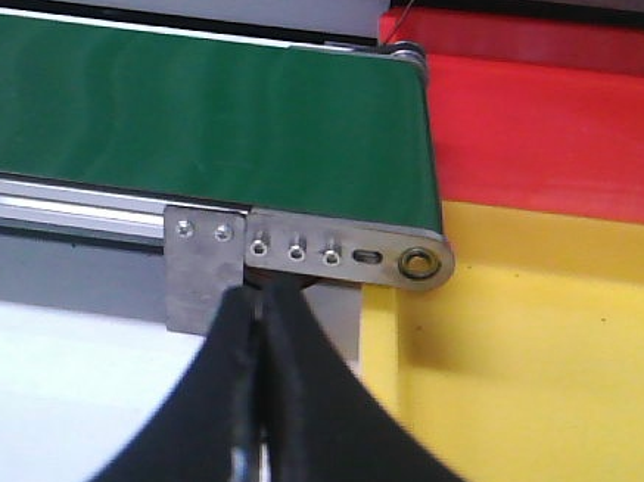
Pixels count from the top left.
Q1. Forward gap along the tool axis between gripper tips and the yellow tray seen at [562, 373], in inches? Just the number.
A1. 6.3

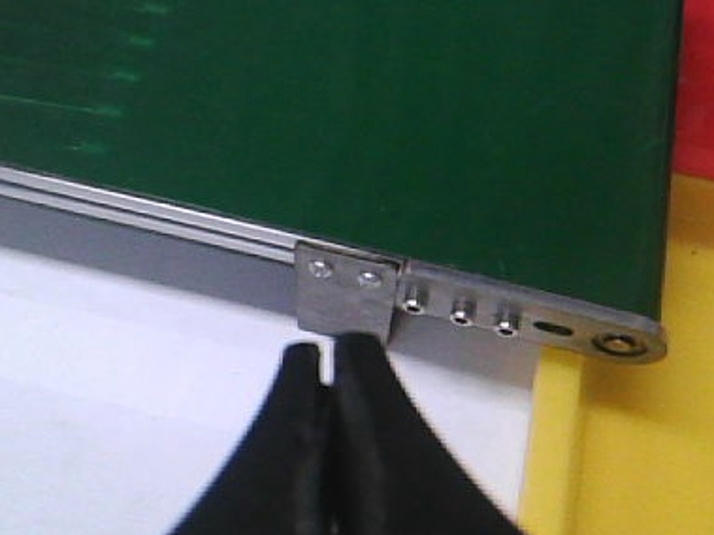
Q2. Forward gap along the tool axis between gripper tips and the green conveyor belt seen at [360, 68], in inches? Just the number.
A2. 8.2

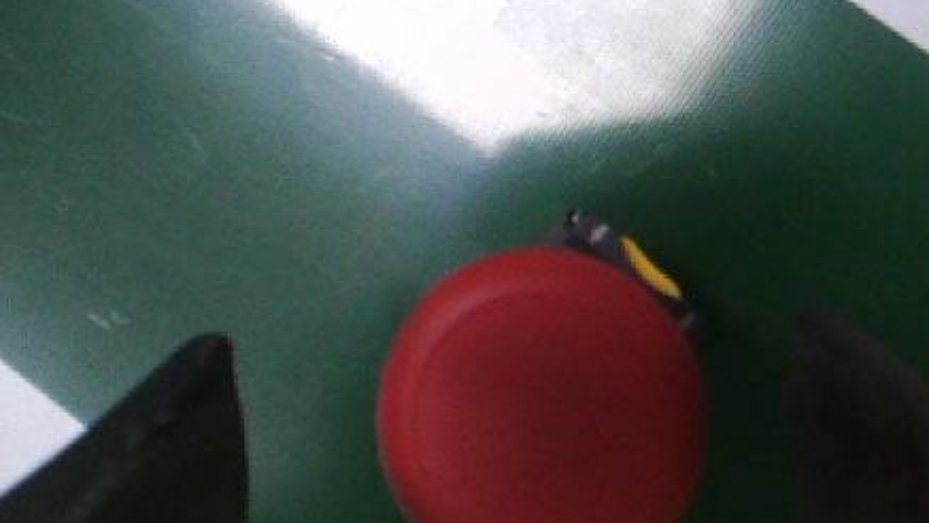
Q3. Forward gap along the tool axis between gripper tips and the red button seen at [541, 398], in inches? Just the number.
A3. 0.6

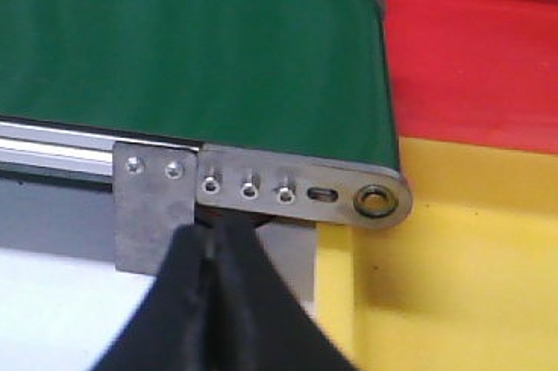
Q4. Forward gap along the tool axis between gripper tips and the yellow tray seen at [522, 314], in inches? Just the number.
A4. 6.3

